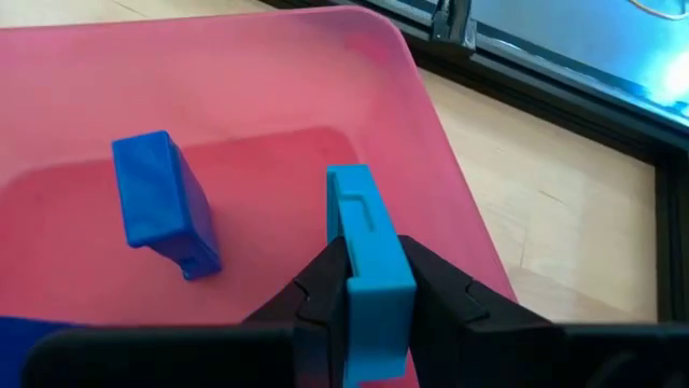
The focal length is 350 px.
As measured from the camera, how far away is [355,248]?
0.286 feet

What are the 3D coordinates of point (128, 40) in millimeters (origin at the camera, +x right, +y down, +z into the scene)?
(-74, -52, 120)

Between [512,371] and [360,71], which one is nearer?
[512,371]

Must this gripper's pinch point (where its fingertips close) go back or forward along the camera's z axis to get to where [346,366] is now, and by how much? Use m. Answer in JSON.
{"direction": "back", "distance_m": 0.025}

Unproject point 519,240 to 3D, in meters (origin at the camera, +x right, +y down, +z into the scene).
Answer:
(0.093, 0.026, 0.184)

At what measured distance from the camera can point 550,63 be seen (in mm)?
216

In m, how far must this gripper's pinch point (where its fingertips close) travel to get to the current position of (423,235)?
0.07

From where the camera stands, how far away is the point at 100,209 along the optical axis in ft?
0.52

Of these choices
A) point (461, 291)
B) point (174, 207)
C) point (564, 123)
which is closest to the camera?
point (461, 291)

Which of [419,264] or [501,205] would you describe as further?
[501,205]

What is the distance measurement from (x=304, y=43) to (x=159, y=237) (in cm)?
9.2

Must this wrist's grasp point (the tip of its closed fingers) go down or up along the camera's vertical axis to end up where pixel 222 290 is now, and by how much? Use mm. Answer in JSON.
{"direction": "down", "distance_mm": 24}

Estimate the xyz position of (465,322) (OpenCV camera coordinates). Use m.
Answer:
(0.021, 0.022, 0.059)

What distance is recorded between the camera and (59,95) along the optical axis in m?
0.13

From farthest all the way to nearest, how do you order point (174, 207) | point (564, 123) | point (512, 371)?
point (564, 123) → point (174, 207) → point (512, 371)

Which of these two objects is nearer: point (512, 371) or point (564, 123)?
point (512, 371)

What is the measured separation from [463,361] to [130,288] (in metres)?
0.14

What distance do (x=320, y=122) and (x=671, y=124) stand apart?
207 mm

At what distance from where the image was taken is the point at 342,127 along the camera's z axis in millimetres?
193

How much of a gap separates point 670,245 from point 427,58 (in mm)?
170

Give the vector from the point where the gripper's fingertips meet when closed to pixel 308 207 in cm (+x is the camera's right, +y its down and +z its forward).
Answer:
(-2.8, -1.1, 6.4)

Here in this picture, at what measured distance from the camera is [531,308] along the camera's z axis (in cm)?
16.9

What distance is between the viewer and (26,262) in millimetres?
145

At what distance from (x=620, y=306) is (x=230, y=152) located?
0.21 meters

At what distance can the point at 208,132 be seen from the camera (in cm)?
17.6

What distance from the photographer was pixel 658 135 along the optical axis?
0.667 feet

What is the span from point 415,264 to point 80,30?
12.8 cm
